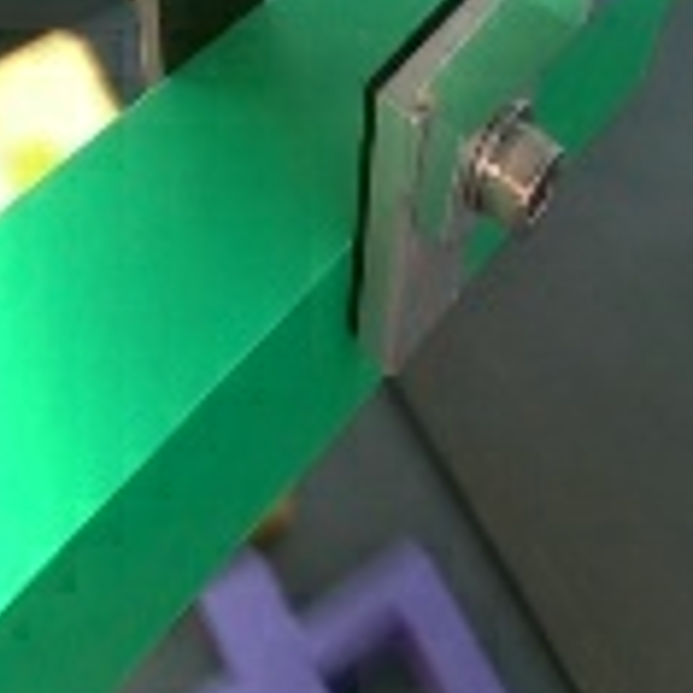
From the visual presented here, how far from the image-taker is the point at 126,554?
0.118 meters

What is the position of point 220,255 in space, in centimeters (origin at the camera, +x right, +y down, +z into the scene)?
(-1.9, -1.0, 13.5)

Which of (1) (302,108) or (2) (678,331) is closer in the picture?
(1) (302,108)

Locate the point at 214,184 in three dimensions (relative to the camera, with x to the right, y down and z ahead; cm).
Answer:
(-2.1, -1.9, 14.2)

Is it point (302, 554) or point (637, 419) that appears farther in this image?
point (302, 554)

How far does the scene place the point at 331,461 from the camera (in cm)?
45.5

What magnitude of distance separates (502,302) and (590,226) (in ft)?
0.156

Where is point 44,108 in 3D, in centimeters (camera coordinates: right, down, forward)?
(-16.0, -9.4, 47.4)

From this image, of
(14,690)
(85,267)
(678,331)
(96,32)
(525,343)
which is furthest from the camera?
(96,32)

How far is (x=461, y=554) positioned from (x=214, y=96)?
1.033 feet

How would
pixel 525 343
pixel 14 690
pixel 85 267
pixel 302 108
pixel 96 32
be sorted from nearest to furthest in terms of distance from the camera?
pixel 14 690, pixel 85 267, pixel 302 108, pixel 525 343, pixel 96 32

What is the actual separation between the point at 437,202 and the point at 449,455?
1.082 ft

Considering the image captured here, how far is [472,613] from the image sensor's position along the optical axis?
0.426 m

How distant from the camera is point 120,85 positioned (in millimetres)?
560

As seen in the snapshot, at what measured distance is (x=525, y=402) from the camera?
42.9 centimetres

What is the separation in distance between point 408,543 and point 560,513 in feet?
0.232

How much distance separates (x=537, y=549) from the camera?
42.1cm

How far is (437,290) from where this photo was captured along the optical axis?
147 millimetres

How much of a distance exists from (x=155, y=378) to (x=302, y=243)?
0.029 metres

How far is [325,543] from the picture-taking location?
1.428ft

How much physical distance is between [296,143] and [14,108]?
372mm

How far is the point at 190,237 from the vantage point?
13.6 centimetres

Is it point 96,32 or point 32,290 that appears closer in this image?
point 32,290
